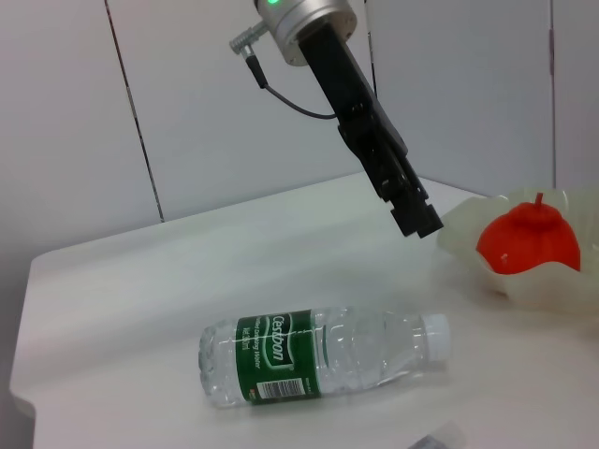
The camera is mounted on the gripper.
Prompt: I'd like to know which is nearer the camera: pixel (55, 403) or pixel (488, 385). Use a full sentence.
Response: Between pixel (55, 403) and pixel (488, 385), the one that comes first in depth is pixel (488, 385).

Prompt: Which one is deeper in the image, pixel (187, 216) or pixel (390, 375)? Use a full sentence.
Response: Comparing how far pixel (390, 375) and pixel (187, 216) are from the camera, the farther is pixel (187, 216).

Prompt: Tell me the distance between pixel (550, 238) and pixel (390, 375). Use a full sentence.
Response: Pixel (550, 238) and pixel (390, 375) sit about 20.1 cm from each other.

Prompt: In terms of distance to the camera, which is greater: pixel (510, 363) or pixel (500, 185)? Use a full sentence.
Response: Measured from the camera, the farther of pixel (510, 363) and pixel (500, 185) is pixel (500, 185).

Prompt: distance from camera to pixel (550, 238)? Use a full sentence.
Response: By my estimate, pixel (550, 238) is 49.5 cm from the camera.

